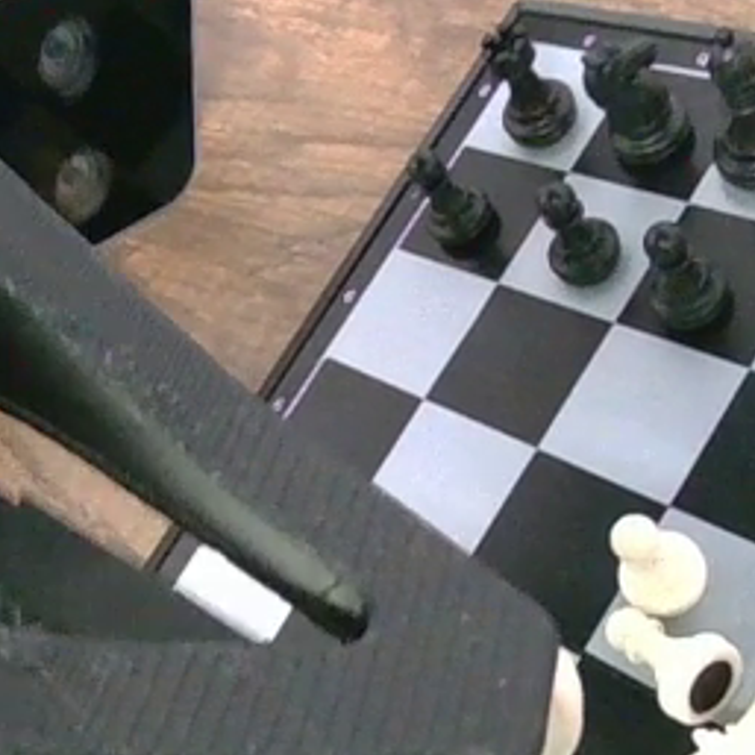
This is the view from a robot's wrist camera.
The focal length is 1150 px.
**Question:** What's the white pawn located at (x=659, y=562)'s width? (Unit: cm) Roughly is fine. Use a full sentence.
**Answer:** Side to side, the width of the white pawn located at (x=659, y=562) is about 2 cm.

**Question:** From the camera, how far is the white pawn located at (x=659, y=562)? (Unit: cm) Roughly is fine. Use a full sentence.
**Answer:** Looking through the camera, the white pawn located at (x=659, y=562) is about 20 cm away.

